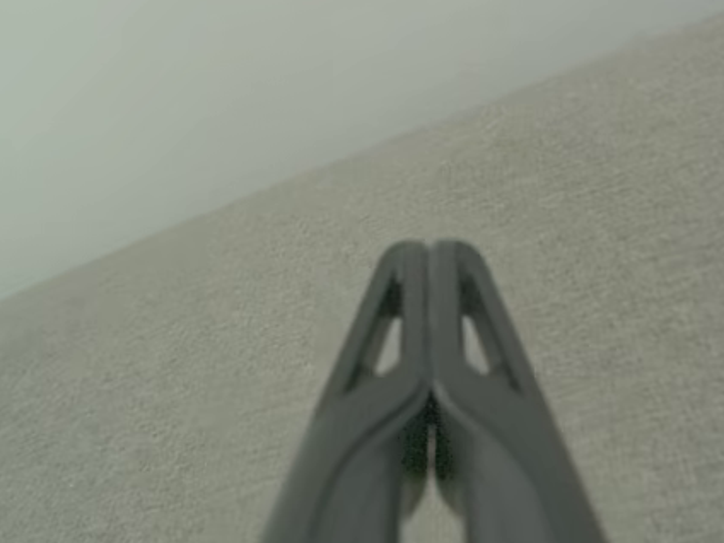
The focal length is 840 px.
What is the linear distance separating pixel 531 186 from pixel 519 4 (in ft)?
0.976

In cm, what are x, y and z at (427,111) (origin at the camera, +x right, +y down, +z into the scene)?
(5.2, -12.7, 65.3)

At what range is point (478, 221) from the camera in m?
0.342

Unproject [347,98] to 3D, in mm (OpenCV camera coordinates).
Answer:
(-11, -138, 658)

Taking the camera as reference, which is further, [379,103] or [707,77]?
[379,103]

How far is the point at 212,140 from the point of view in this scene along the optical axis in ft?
2.305

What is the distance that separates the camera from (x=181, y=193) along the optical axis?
741mm

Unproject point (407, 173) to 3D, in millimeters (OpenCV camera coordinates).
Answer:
(23, -50, 415)

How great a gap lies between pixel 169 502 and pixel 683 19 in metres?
0.484

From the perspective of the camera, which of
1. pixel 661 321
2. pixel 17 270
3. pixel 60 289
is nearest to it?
pixel 661 321

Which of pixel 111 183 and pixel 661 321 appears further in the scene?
pixel 111 183

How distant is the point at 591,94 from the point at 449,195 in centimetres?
9.2

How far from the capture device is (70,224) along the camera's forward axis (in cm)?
78.7

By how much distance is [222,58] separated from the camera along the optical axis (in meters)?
0.655

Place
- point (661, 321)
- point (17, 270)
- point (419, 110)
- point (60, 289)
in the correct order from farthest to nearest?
point (17, 270) > point (419, 110) > point (60, 289) > point (661, 321)

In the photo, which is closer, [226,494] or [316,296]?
[226,494]

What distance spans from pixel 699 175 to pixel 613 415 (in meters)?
0.110

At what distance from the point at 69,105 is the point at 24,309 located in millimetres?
236

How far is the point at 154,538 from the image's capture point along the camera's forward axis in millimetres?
295

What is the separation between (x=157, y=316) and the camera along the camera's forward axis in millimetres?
421

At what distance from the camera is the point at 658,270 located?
26.8 cm

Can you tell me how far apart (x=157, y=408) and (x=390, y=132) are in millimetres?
375

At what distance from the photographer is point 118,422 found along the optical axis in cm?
36.1
